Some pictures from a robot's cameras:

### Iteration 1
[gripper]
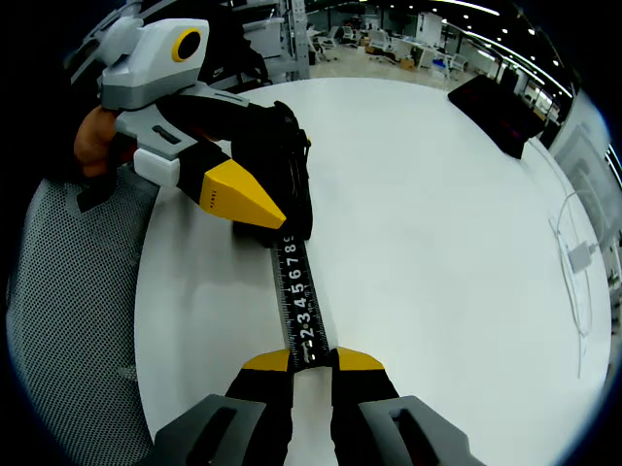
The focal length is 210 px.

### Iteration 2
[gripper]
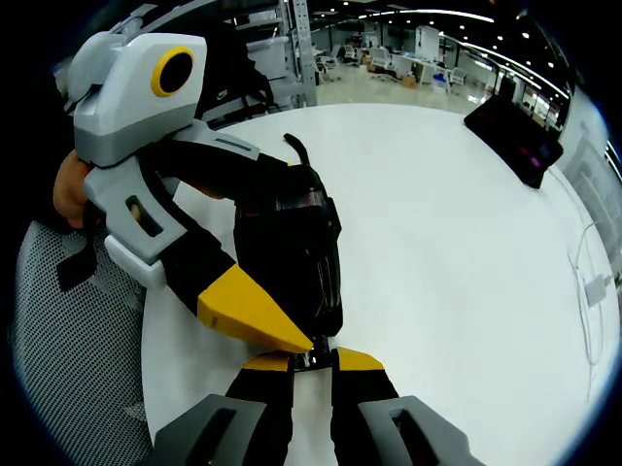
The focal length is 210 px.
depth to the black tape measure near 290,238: 90 mm
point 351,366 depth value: 82 mm
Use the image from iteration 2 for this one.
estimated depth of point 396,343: 123 mm
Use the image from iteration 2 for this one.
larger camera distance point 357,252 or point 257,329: Point 357,252
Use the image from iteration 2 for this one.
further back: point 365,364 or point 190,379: Point 190,379
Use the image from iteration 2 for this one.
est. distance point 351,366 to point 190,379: 129 mm
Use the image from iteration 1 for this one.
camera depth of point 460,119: 251 mm
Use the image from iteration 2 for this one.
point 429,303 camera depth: 135 mm
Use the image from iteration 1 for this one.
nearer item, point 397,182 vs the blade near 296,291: The blade near 296,291
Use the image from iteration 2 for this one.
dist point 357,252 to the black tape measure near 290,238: 86 mm
